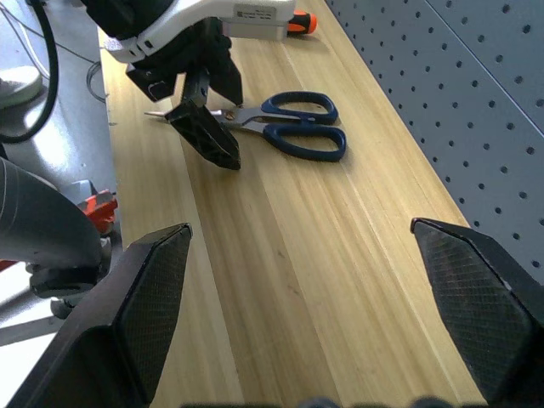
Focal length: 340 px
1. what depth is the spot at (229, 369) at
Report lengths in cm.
20 centimetres
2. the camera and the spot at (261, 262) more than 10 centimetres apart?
yes
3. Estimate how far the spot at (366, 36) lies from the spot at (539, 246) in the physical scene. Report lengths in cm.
27 centimetres
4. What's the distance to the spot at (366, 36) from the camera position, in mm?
372 millimetres
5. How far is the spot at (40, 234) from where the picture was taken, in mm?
363 millimetres
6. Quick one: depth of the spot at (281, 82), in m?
0.35 metres
